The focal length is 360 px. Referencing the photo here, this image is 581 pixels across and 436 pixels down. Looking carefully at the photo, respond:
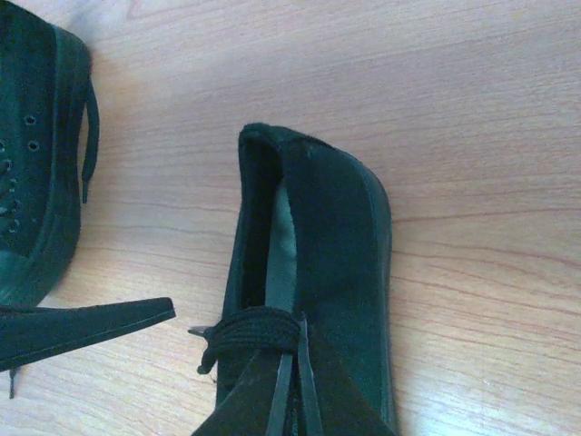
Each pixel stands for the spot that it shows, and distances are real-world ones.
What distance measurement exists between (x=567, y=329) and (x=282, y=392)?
0.138m

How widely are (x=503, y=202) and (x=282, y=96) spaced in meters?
0.136

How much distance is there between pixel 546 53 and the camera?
0.157 m

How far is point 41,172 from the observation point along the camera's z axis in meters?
0.276

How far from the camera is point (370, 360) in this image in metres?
0.149

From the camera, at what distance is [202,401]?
21.7 cm

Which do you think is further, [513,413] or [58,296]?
[58,296]

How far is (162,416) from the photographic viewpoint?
230 millimetres

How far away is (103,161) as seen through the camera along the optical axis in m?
0.294

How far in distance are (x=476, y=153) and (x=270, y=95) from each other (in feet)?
0.409

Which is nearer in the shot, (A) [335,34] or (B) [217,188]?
(A) [335,34]

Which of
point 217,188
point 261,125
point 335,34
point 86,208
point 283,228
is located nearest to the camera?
point 261,125

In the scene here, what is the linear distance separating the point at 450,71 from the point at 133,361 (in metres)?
0.267

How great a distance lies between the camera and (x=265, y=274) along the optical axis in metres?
0.161

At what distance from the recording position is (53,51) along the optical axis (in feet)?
0.960

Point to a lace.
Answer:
(258, 328)

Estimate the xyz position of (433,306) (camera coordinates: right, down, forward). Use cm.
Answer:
(6.7, 4.2, 16.5)

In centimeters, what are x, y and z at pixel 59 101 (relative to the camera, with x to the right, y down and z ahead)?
(-19.3, -9.7, 29.3)
